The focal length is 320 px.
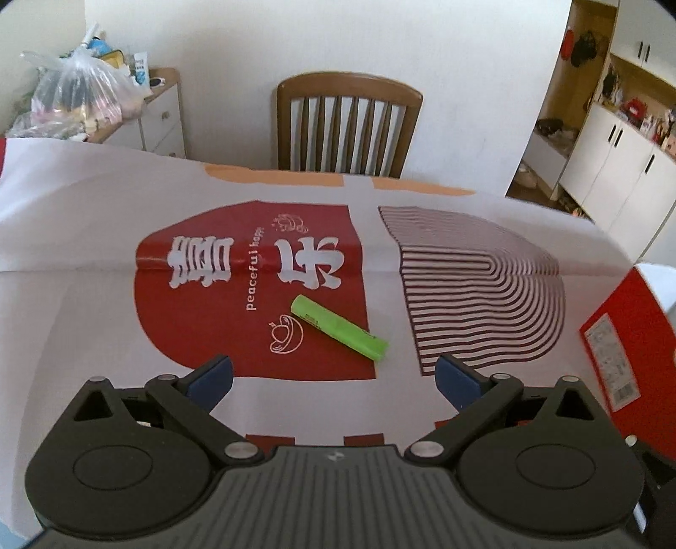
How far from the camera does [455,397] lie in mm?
115

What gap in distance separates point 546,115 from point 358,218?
3069 millimetres

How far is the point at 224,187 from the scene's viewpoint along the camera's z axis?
37.0 cm

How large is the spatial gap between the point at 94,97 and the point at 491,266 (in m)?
0.754

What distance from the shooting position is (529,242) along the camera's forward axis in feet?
1.191

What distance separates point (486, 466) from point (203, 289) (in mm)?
258

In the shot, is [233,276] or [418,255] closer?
[233,276]

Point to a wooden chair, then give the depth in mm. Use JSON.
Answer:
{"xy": [348, 126], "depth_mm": 961}

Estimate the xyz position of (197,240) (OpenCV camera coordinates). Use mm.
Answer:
(-130, -40, 279)

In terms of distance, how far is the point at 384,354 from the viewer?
0.795ft

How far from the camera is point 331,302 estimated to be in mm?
269

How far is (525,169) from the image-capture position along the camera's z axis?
7.420 feet

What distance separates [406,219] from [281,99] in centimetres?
66.6

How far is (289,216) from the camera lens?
34.0 centimetres

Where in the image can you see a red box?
[625, 338]

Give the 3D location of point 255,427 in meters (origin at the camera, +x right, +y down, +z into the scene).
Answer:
(-0.053, 0.096, 0.190)

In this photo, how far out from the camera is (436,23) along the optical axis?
696 millimetres

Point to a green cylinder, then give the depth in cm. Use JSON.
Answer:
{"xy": [339, 328], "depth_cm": 24.0}

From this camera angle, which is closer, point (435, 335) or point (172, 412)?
point (172, 412)

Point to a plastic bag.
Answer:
(80,97)

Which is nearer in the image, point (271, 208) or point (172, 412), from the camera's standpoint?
point (172, 412)
